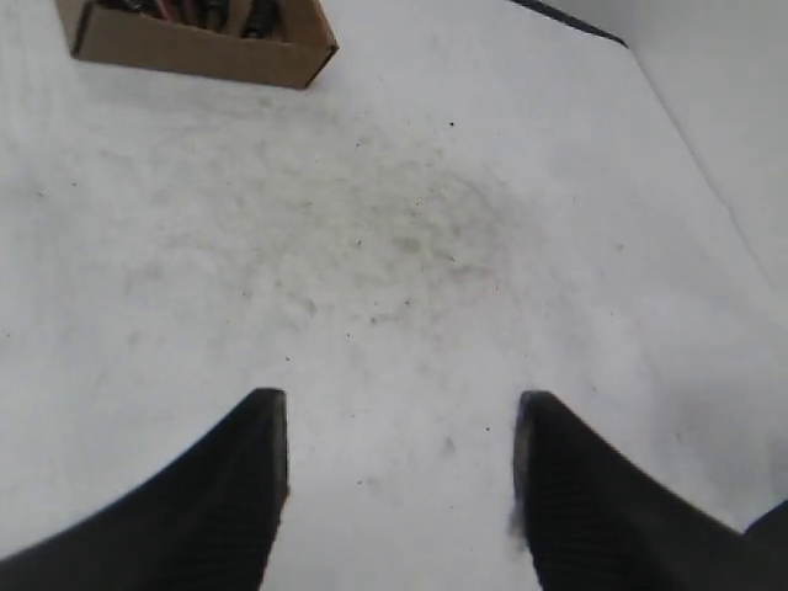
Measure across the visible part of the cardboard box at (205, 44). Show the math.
Real size ≈ 15.4 cm
Edges: (69, 44), (336, 44)
Apparent size = 336 - 69 = 267 px
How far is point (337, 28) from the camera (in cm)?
48.1
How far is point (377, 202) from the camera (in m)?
0.402
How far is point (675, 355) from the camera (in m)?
0.525
